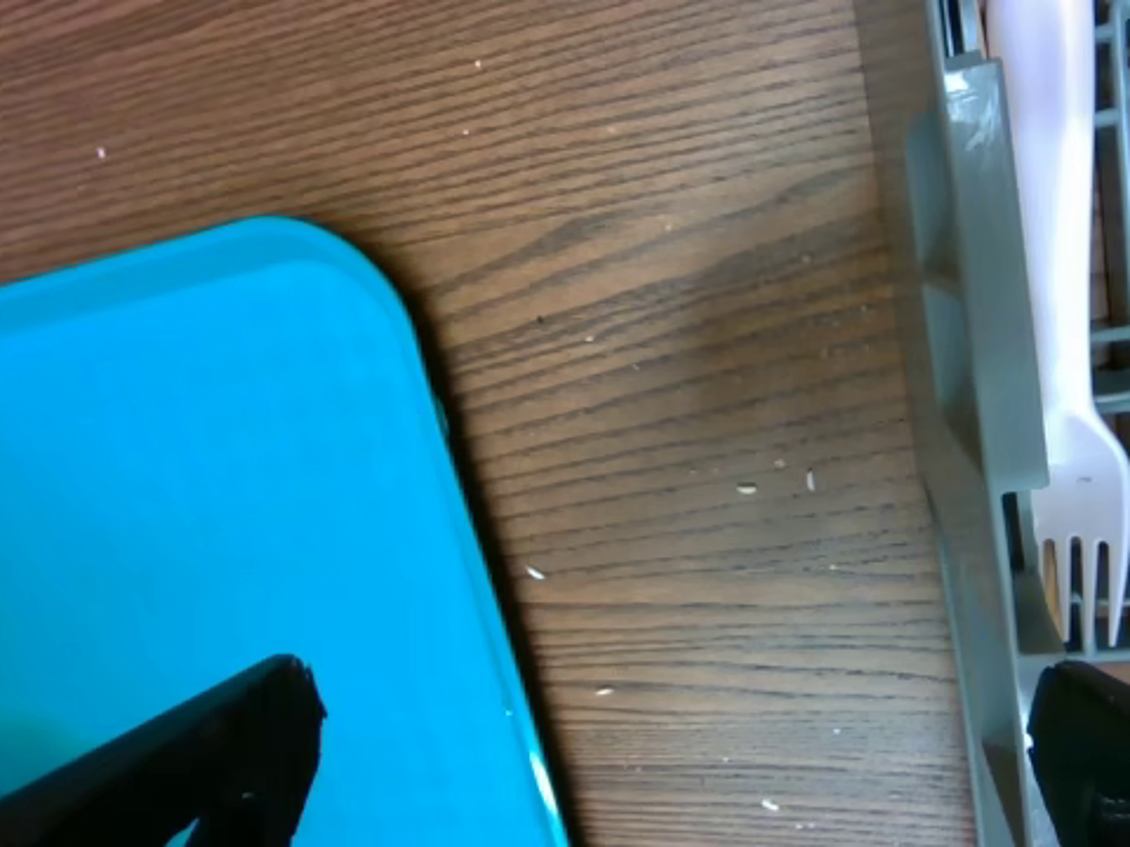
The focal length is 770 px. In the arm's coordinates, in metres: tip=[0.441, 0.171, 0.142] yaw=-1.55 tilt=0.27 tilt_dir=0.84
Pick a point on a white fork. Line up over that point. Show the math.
White fork: at (1053, 55)
Where the gripper would land: (770, 419)
Error right in the image ~ 0.062 m
Error up in the image ~ 0.094 m
Image right, in the arm's axes = (cos(yaw), sin(yaw)) = (cos(-1.55), sin(-1.55)) = (0.021, -1.000)
Image up, in the arm's axes = (-sin(yaw), cos(yaw)) = (1.000, 0.021)
Move = error right * image right + error up * image up = 0.062 * (0.021, -1.000) + 0.094 * (1.000, 0.021) = (0.095, -0.060) m
Goal = tip + move = (0.441, 0.171) + (0.095, -0.060) = (0.536, 0.111) m
Length of the move = sqrt(0.095**2 + (-0.060)**2) = 0.112 m
Lined up before the move (within 0.02 m)? 0.112 >= 0.02, so no
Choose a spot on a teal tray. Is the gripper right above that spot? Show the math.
Teal tray: at (196, 507)
Where the gripper would land: (770, 419)
Error right in the image ~ -0.216 m
Error up in the image ~ -0.046 m
Image right, in the arm's axes = (cos(yaw), sin(yaw)) = (cos(-1.55), sin(-1.55)) = (0.021, -1.000)
Image up, in the arm's axes = (-sin(yaw), cos(yaw)) = (1.000, 0.021)
Move = error right * image right + error up * image up = -0.216 * (0.021, -1.000) + (-0.046) * (1.000, 0.021) = (-0.051, 0.215) m
Goal = tip + move = (0.441, 0.171) + (-0.051, 0.215) = (0.390, 0.386) m
Length of the move = sqrt((-0.051)**2 + 0.215**2) = 0.221 m
Lined up (within 0.02 m)? 0.221 >= 0.02, so no
